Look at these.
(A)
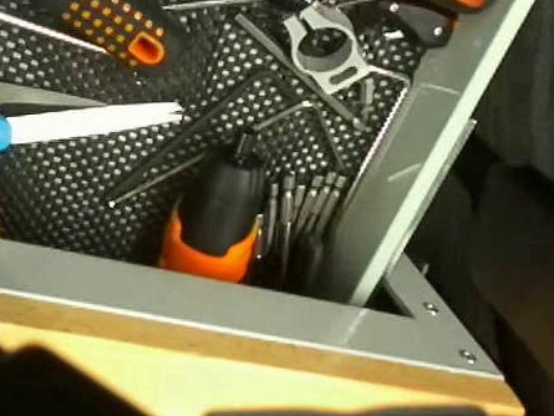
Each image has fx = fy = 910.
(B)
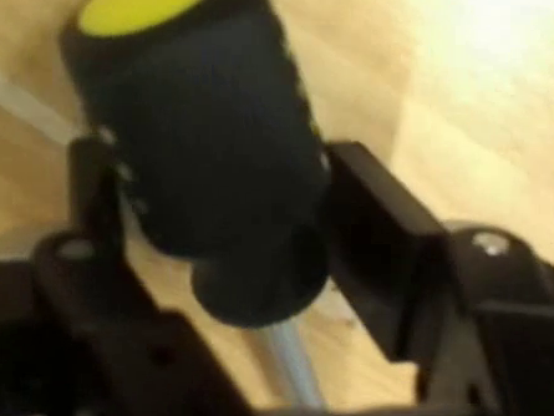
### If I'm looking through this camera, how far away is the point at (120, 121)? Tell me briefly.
Looking through the camera, the point at (120, 121) is about 13.8 cm away.

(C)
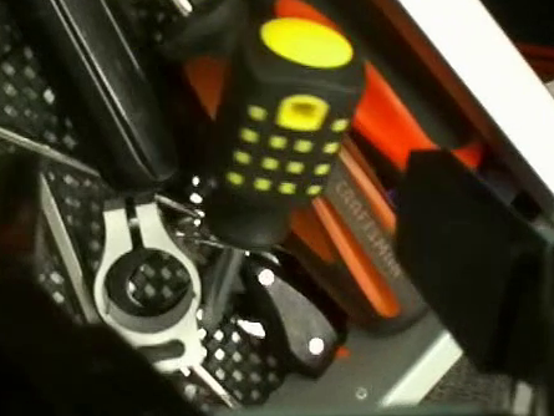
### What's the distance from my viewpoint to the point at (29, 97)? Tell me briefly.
Looking through the camera, the point at (29, 97) is about 30.8 cm away.

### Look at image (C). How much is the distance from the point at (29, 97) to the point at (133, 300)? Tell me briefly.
The real-world distance between the point at (29, 97) and the point at (133, 300) is approximately 8.5 cm.

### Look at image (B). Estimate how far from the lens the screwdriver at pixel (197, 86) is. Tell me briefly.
From the lens, the screwdriver at pixel (197, 86) is about 13.6 cm away.

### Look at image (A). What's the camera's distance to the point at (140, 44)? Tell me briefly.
The point at (140, 44) appears at a camera distance of 46.9 cm.

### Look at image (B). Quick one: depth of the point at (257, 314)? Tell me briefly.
The point at (257, 314) has a depth from the camera of 16.0 cm.

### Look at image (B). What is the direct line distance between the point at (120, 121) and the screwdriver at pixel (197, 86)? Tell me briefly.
The point at (120, 121) and the screwdriver at pixel (197, 86) are 1.3 cm apart.

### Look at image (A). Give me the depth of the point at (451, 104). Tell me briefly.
The camera sees the point at (451, 104) at a depth of 49.9 cm.

